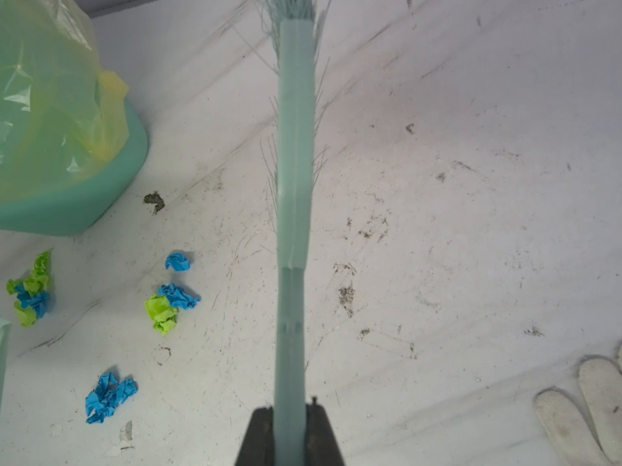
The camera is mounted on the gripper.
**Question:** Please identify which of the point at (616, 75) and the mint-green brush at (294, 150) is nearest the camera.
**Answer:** The mint-green brush at (294, 150)

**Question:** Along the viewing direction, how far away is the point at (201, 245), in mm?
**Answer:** 376 mm

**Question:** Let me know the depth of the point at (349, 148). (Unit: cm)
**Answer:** 35.7 cm

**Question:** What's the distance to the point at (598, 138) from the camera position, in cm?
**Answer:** 31.0 cm

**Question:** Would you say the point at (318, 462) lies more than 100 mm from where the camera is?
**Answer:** No

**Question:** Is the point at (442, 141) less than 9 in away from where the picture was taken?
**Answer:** No

